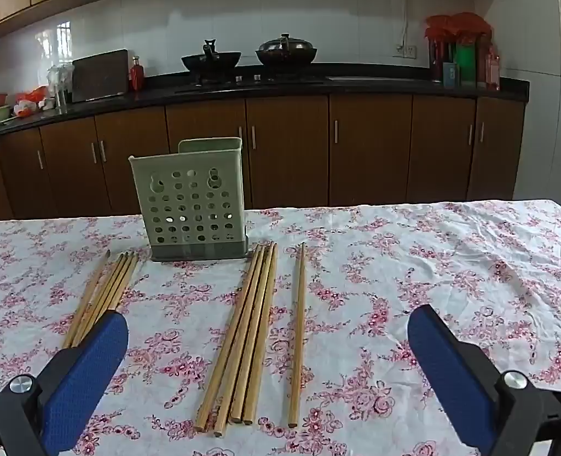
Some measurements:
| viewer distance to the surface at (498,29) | 4.8 ft |
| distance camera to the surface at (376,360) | 0.9 ft |
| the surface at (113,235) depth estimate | 1.5 ft |
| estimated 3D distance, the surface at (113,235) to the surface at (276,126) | 3.6 ft |
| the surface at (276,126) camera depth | 4.7 ft |
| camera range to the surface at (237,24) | 5.5 ft |
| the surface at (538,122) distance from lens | 4.3 ft |
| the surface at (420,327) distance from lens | 0.3 ft |
